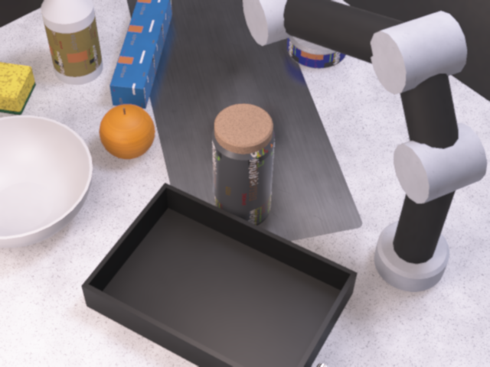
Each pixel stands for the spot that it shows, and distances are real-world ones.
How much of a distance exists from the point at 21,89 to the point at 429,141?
555 millimetres

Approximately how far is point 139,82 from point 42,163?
0.537 feet

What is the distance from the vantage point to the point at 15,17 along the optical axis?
96.06 inches

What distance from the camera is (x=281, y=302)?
3.038 feet

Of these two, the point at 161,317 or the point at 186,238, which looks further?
the point at 186,238

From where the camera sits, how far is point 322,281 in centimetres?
94.3

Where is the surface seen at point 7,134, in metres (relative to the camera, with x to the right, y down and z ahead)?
(-0.290, -0.059, 1.021)

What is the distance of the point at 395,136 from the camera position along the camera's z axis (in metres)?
1.09

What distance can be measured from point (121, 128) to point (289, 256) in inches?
10.08

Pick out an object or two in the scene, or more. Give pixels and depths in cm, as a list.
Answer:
- box (141, 53): 112.0 cm
- jar (243, 161): 88.6 cm

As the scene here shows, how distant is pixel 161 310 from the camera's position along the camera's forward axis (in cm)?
91.8

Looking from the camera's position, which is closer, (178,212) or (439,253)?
(439,253)

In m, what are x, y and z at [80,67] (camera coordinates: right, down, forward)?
(-0.218, -0.154, 1.113)

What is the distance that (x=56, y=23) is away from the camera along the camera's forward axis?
1.05 meters

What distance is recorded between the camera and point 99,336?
0.90 metres

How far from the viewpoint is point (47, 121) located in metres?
1.01

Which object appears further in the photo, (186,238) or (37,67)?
(37,67)

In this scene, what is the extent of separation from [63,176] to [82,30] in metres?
0.19
